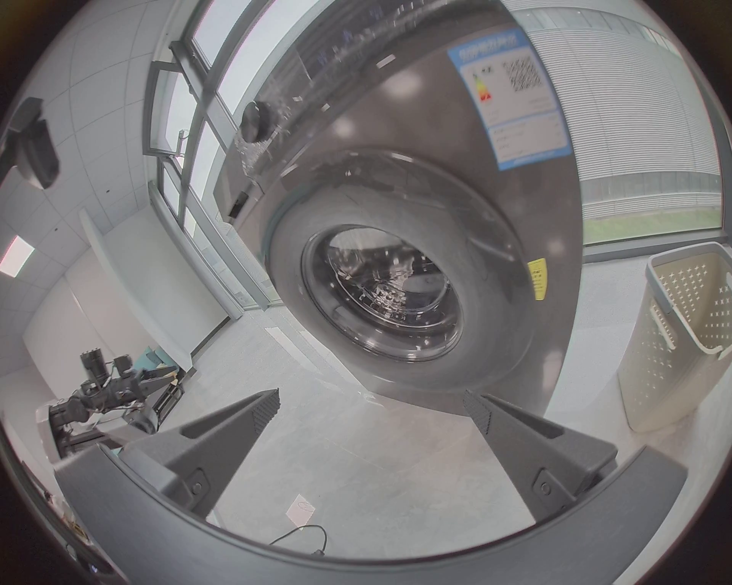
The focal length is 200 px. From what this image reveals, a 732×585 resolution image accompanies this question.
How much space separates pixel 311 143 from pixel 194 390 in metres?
2.78

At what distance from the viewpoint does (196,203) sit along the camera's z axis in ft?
6.21

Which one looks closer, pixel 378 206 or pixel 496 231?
pixel 496 231

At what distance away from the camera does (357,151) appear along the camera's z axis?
0.18 m

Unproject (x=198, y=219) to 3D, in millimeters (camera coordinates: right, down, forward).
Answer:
(-2118, -920, 1944)

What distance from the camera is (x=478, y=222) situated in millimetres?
178

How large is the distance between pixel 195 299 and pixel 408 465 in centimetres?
424.6

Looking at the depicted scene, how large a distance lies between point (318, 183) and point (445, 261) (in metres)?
0.19

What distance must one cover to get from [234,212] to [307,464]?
84.1 centimetres

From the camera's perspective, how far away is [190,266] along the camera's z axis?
299.1 centimetres

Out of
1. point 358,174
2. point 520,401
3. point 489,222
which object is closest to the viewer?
point 489,222

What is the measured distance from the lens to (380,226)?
23.6 centimetres

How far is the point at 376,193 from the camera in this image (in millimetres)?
213

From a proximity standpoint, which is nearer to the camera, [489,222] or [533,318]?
[489,222]

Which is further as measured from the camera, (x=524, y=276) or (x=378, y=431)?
(x=378, y=431)

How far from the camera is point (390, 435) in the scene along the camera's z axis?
0.56 metres

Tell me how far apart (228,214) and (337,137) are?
339 millimetres

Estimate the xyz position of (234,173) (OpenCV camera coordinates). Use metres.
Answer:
(-0.234, -0.210, 0.279)

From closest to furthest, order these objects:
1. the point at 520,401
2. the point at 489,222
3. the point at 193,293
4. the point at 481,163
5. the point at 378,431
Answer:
1. the point at 481,163
2. the point at 489,222
3. the point at 520,401
4. the point at 378,431
5. the point at 193,293

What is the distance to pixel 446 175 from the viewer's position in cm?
16.2

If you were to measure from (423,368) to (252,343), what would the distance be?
1.93 m

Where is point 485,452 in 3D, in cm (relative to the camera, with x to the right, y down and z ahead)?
(30.9, 42.1, 38.2)

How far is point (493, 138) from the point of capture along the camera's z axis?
0.12 meters
